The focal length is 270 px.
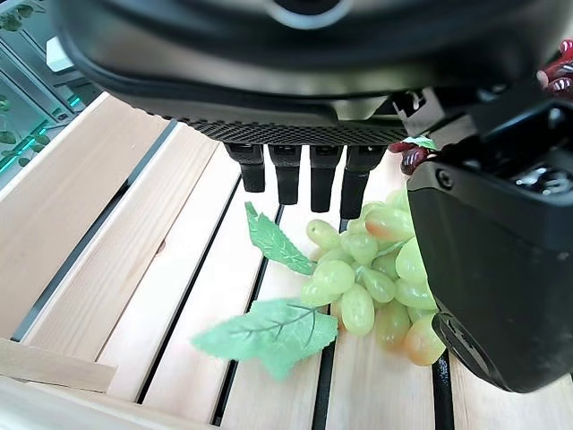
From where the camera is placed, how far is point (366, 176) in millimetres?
138

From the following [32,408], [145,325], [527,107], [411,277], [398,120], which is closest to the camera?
[527,107]

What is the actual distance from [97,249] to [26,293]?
0.190 ft

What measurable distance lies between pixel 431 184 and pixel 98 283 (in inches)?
11.53

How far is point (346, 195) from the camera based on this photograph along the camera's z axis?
145 millimetres

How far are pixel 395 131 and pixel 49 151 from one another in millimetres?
280

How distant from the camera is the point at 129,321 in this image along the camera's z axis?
0.263m

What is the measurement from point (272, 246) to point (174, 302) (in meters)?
0.123

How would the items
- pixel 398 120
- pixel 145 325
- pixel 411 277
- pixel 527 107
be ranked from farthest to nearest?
pixel 145 325
pixel 411 277
pixel 398 120
pixel 527 107

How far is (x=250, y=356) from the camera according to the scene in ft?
0.572

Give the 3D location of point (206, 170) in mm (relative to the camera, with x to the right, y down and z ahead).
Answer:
(-125, -72, 363)

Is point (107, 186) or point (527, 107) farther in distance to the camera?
point (107, 186)

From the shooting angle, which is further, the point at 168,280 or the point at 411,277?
the point at 168,280

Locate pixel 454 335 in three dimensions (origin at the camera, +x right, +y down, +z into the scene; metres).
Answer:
(0.049, 0.035, 0.087)

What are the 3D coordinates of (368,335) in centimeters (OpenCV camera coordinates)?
(4.5, 7.4, 18.2)

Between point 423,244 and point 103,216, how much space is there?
0.961 feet

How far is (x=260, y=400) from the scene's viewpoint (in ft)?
0.622

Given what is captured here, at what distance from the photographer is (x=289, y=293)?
0.740 ft

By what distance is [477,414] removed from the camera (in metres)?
0.142

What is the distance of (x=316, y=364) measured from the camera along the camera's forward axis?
188 mm

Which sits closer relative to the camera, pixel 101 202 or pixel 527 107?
pixel 527 107

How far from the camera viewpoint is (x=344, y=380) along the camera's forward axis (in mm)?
175

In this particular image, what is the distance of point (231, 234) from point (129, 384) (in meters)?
0.153
